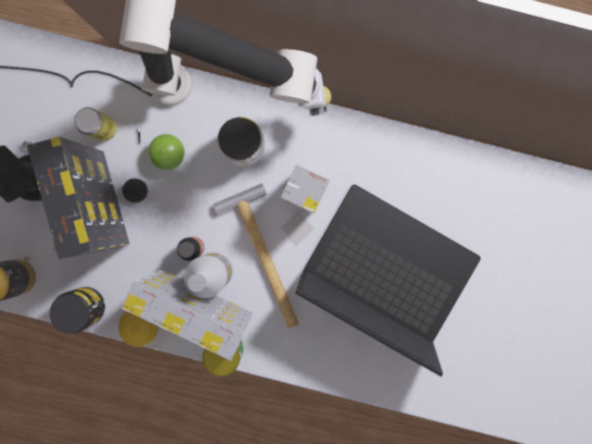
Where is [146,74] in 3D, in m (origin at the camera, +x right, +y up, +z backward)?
(-0.282, 0.279, -1.435)

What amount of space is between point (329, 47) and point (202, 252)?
569mm

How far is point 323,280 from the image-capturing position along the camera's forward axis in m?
1.560

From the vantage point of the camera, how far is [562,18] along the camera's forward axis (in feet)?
3.863

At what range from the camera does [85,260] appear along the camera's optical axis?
5.205 feet

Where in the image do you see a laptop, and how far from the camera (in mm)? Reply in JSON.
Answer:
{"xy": [388, 276], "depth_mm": 1573}

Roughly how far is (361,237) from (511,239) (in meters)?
0.314

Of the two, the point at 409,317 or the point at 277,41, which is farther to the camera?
the point at 277,41

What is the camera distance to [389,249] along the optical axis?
157.4 cm

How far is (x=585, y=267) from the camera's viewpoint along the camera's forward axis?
1.586 meters

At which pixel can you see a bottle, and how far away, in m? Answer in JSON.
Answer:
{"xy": [208, 274], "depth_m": 1.350}

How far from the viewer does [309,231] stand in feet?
5.193

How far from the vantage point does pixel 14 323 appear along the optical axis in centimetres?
250.8

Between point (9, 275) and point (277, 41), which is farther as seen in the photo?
point (277, 41)

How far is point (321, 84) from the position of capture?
1331mm

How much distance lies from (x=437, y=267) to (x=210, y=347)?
0.531 meters

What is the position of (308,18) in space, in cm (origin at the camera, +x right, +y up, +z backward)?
(2.5, 41.3, -154.5)

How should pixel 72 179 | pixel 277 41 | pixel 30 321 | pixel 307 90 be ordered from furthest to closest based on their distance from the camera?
pixel 30 321
pixel 277 41
pixel 72 179
pixel 307 90

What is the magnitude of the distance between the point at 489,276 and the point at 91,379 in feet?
4.852
